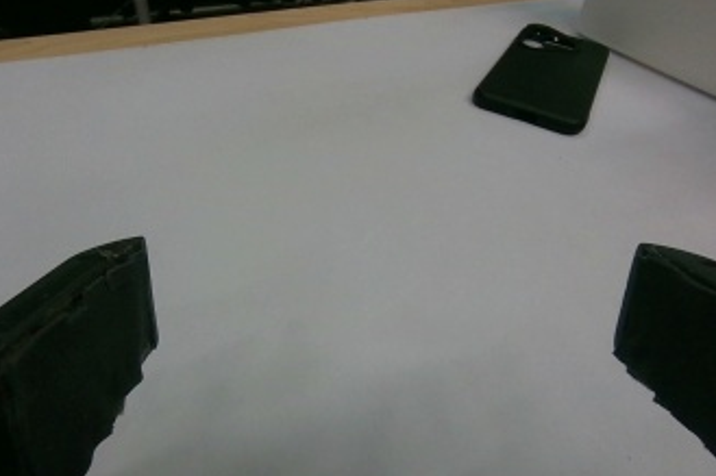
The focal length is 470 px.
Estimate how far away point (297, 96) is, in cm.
31.5
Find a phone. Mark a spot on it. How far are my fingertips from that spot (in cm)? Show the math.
Where the fingertips would meet: pixel (384, 269), depth ≈ 11.2 cm
Phone: pixel (538, 85), depth ≈ 33.4 cm
Ahead = object depth − fingertip depth = 33.4 − 11.2 = 22.2 cm
Right of the fingertips ≈ 13.1 cm
Down from the fingertips ≈ -11.7 cm
Total distance = √(ahead² + right² + down²) = √(22.2² + 13.1² + (-11.7)²) = 28.3 cm
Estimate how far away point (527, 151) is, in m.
0.290
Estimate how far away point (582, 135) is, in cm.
30.9
